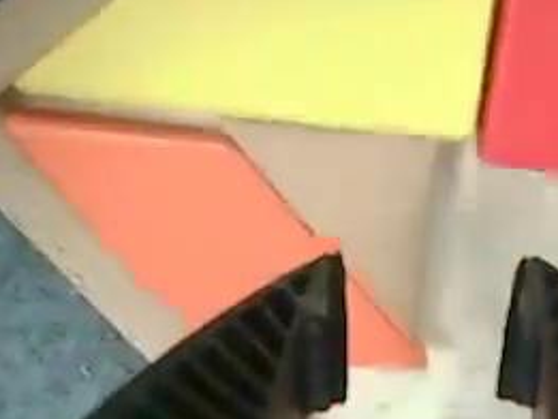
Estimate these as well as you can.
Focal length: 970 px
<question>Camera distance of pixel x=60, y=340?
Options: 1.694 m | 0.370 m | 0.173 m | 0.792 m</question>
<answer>0.173 m</answer>
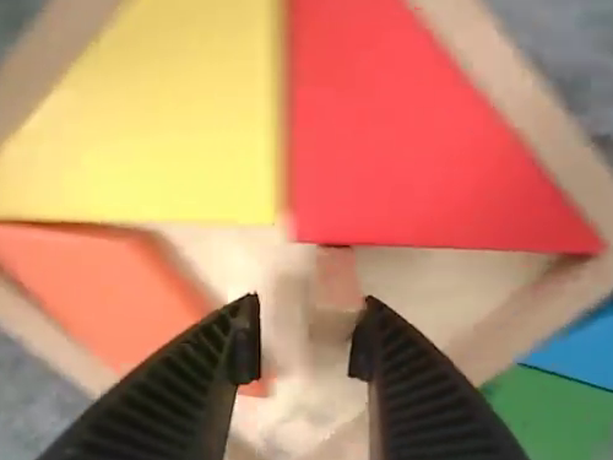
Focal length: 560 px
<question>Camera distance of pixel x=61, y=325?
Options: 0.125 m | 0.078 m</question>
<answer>0.125 m</answer>
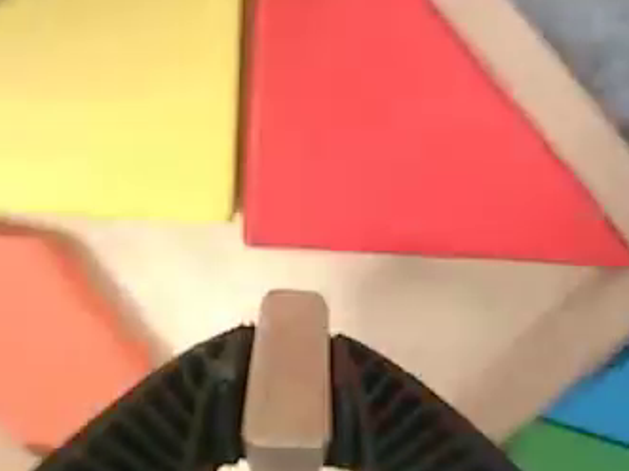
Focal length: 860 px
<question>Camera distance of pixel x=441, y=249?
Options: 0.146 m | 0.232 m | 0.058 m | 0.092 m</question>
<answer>0.146 m</answer>
